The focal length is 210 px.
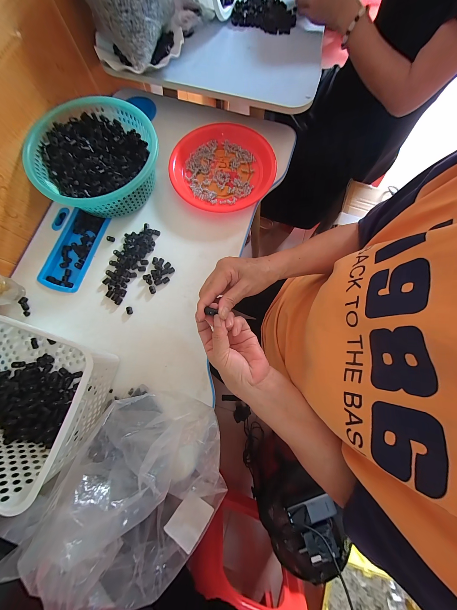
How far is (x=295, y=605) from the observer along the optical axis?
1.801 feet

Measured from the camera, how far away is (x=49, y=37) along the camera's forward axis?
407 millimetres

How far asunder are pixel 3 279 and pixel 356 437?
62.5 centimetres

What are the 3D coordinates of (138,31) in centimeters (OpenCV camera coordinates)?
(-18.1, -54.9, 41.6)

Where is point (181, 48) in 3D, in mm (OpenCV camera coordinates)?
(-108, -582, 471)

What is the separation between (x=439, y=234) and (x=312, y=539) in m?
0.777

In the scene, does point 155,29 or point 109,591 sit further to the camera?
point 155,29

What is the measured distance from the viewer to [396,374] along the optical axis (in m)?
0.179

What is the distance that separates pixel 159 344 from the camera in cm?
40.4

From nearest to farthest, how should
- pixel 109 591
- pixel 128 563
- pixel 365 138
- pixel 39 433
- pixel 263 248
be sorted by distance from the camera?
pixel 109 591 < pixel 128 563 < pixel 39 433 < pixel 365 138 < pixel 263 248

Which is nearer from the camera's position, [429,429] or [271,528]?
[429,429]

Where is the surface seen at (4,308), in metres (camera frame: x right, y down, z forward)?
(-0.462, 0.008, 0.428)

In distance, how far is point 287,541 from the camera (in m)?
0.579

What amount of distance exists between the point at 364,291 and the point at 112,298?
42.9 cm

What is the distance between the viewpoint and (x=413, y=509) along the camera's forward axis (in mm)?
157

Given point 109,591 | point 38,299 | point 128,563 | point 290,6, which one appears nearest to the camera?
point 109,591

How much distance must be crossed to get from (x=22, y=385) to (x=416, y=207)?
63.9cm

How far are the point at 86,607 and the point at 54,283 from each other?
48.7 cm

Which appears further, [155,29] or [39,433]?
[155,29]

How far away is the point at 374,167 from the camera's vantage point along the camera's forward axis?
0.763m

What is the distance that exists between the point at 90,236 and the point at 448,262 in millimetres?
591

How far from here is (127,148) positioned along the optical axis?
463mm

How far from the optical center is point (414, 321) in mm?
165
